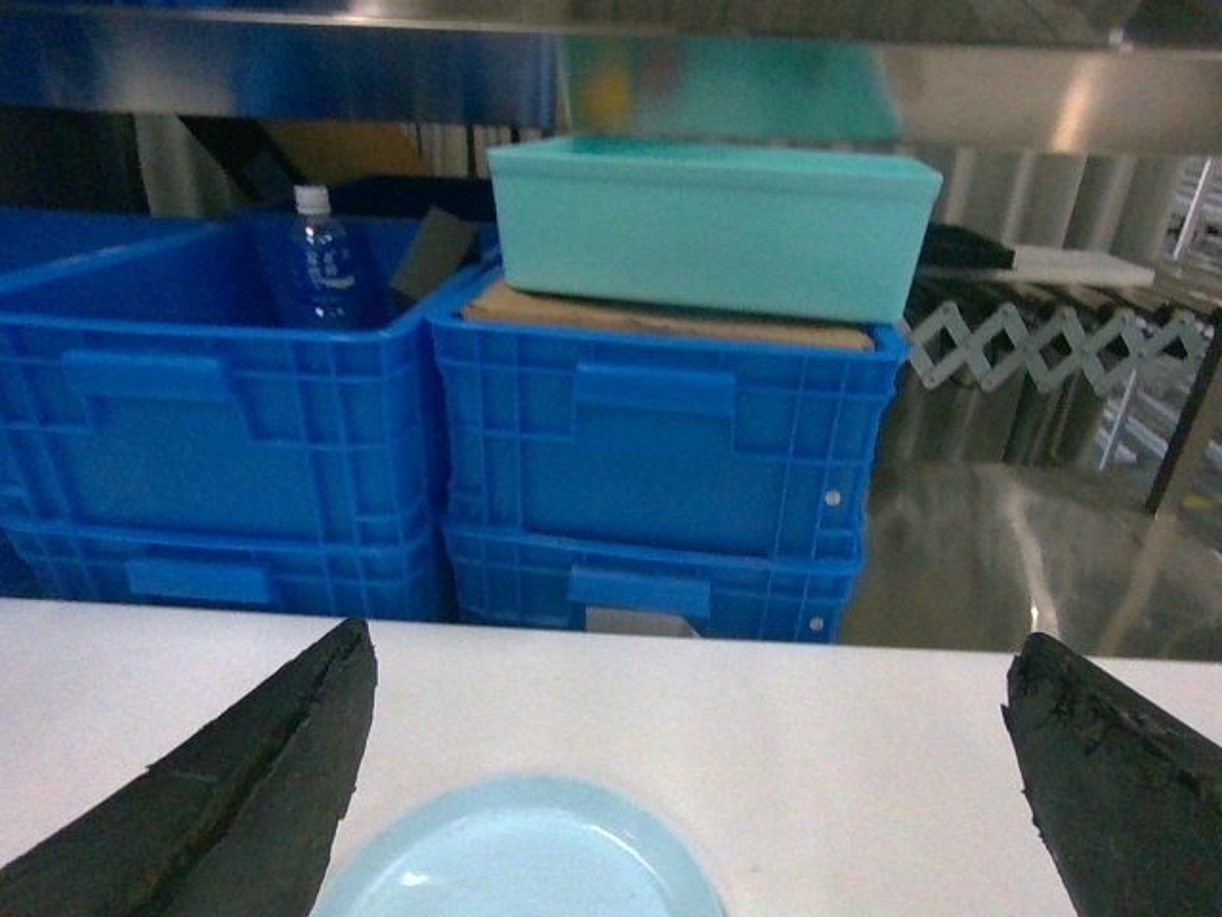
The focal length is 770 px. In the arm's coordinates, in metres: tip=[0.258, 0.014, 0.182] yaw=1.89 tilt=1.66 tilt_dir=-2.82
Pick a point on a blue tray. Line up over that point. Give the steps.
Blue tray: pixel (522, 853)
Where the gripper would land: below the image
Gap right in the image ≈ -0.055 m
Gap up in the image ≈ 0.185 m
Image right, in the arm's axes = (cos(yaw), sin(yaw)) = (cos(1.89), sin(1.89)) = (-0.314, 0.949)
Image up, in the arm's axes = (-sin(yaw), cos(yaw)) = (-0.949, -0.314)
Move = gap right × image right + gap up × image up = -0.055 × (-0.314, 0.949) + 0.185 × (-0.949, -0.314) = (-0.158, -0.110) m
Target = tip + move = (0.258, 0.014) + (-0.158, -0.110) = (0.100, -0.096) m
Distance to move = √((-0.158)² + (-0.110)²) = 0.193 m
Lined up to begin with (within 0.02 m)? 0.193 ≥ 0.02, so no
